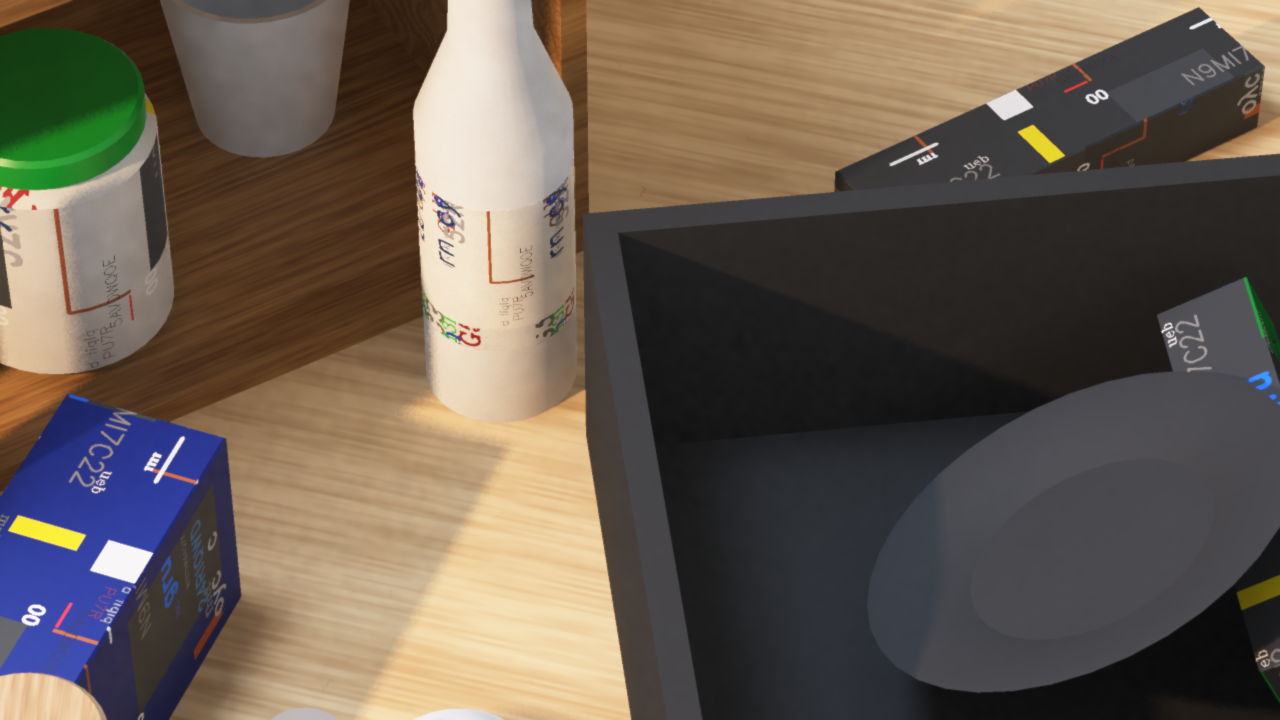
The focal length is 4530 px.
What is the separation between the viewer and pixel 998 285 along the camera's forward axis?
172.6 centimetres

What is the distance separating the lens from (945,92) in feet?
6.276

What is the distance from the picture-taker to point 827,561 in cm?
172.4

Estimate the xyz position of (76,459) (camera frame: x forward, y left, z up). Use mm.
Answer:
(1644, 204, -36)

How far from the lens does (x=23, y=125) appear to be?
5.620ft

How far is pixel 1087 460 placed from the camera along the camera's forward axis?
1671 millimetres

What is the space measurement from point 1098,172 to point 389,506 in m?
0.301

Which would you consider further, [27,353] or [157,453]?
[27,353]

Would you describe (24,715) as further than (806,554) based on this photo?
No

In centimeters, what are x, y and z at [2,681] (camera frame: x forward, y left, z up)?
(150.3, 21.1, -10.7)

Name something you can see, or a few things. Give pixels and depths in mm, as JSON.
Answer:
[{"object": "plate", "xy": [1080, 532], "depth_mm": 1640}]

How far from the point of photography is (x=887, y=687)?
5.511 feet

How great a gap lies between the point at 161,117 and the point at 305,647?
0.290 meters

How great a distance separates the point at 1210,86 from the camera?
1.862 m

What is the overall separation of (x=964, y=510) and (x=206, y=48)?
0.374 meters

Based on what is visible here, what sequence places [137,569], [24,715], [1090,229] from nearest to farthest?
[24,715], [137,569], [1090,229]

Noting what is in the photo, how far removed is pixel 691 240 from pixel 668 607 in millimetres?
188

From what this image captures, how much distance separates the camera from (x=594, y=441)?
5.682 feet
